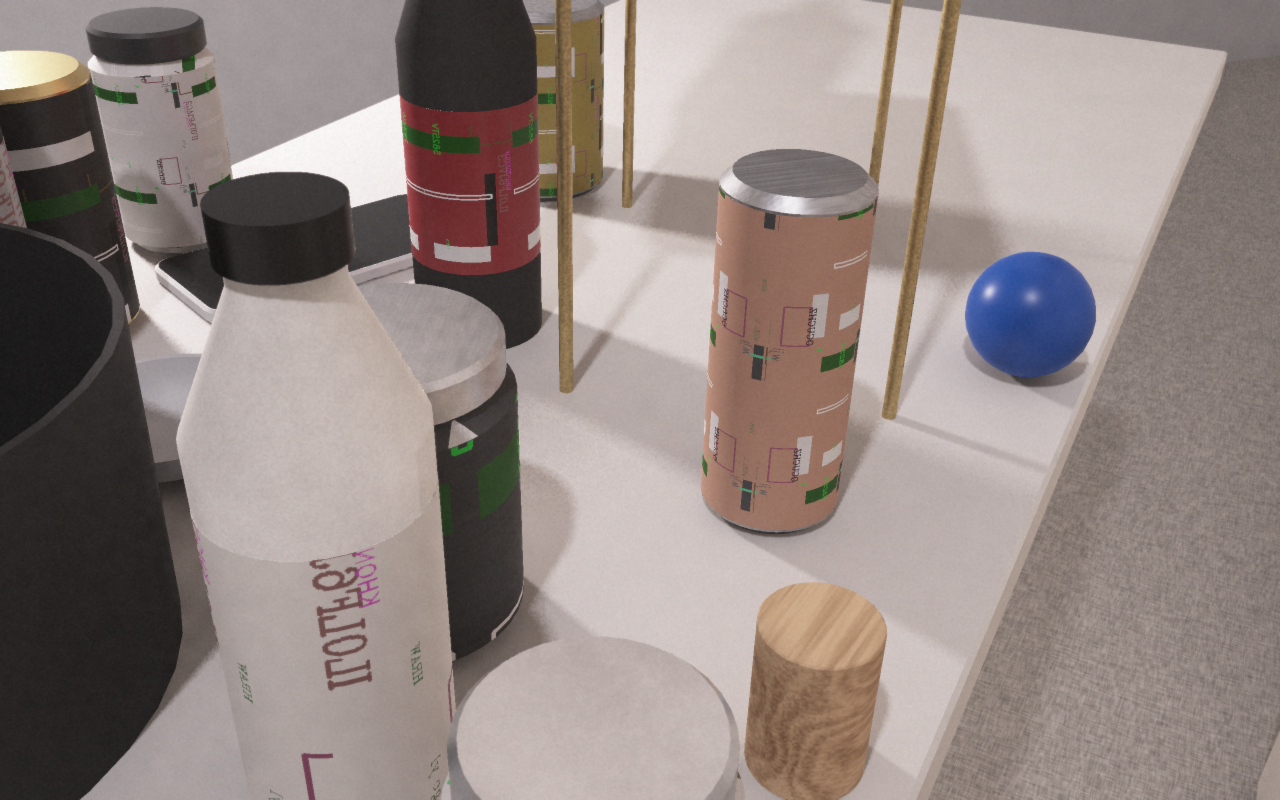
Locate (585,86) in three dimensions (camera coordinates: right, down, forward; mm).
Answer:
(-31, -179, 698)

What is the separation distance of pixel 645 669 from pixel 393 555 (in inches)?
2.55

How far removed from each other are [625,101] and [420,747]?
0.458 meters

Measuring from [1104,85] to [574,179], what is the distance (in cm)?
48.0

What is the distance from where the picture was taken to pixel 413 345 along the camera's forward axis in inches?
14.04

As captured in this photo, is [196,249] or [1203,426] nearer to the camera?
[196,249]

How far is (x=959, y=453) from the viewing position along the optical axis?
0.506 meters

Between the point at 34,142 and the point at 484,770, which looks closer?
the point at 484,770

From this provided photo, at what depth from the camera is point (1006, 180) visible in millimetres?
775

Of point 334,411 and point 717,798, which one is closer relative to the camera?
point 717,798

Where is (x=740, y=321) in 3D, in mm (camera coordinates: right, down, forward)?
(34, -27, 413)

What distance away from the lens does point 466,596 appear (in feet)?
1.238

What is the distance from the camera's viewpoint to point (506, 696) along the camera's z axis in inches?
9.83

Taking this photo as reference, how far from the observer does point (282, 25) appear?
105.11 inches

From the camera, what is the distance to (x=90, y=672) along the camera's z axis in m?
0.336

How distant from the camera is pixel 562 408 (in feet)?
1.735

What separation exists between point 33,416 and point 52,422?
15.3cm
